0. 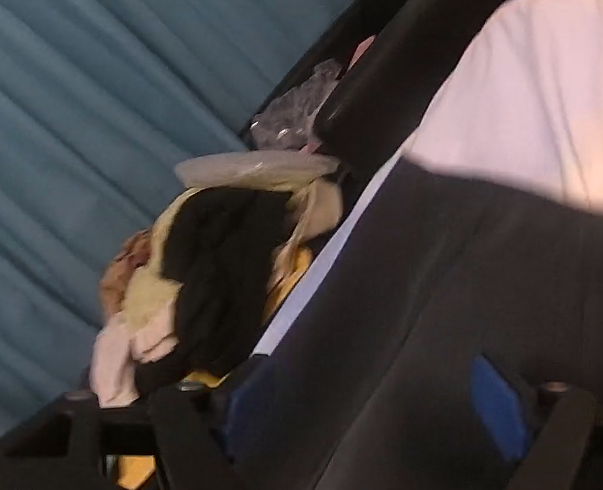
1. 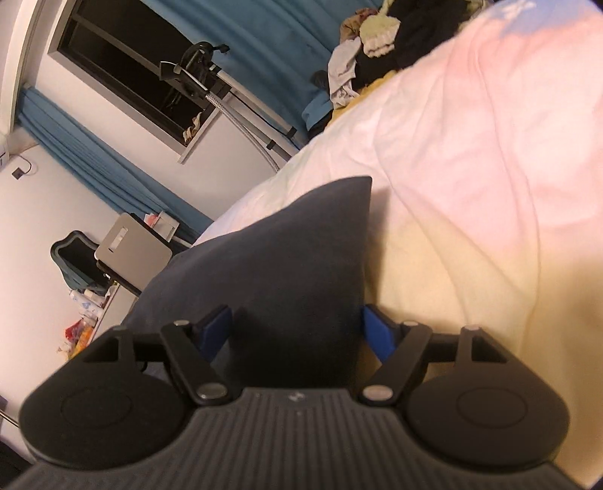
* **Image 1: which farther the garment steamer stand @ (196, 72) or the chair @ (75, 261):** chair
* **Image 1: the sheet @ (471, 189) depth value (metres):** 0.15
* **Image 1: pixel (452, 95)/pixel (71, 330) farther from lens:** pixel (71, 330)
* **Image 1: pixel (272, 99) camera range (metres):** 1.20
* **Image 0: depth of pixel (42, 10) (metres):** 1.14
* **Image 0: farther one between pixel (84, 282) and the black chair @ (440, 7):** pixel (84, 282)
